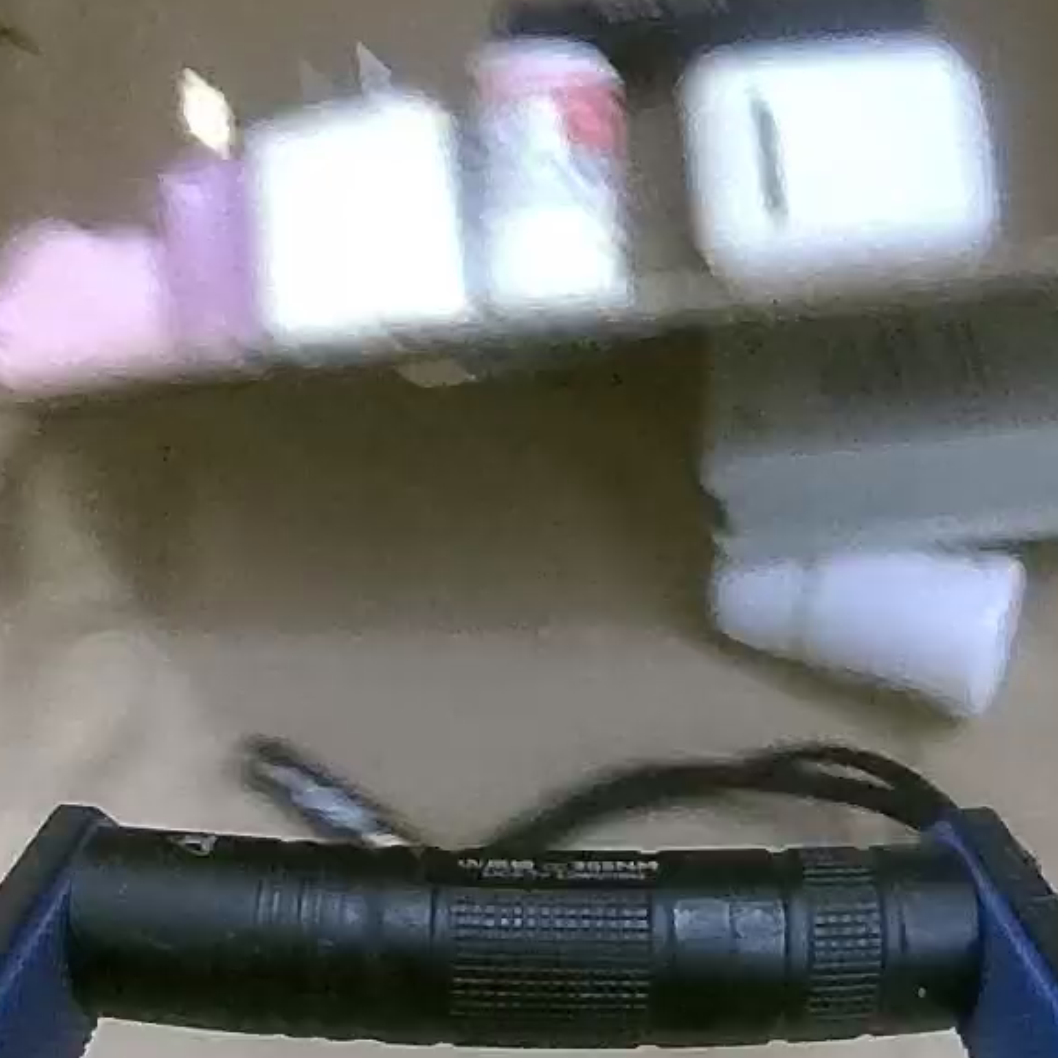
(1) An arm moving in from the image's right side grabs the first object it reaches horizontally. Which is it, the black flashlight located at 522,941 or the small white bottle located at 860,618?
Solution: The small white bottle
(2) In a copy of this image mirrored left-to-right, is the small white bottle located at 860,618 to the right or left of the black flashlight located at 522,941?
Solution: Left
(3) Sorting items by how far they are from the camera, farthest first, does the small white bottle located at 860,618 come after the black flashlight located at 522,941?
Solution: No
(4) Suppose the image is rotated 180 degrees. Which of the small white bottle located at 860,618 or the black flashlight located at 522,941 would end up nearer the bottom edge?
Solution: The small white bottle
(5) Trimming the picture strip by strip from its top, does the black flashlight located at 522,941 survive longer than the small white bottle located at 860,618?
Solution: Yes
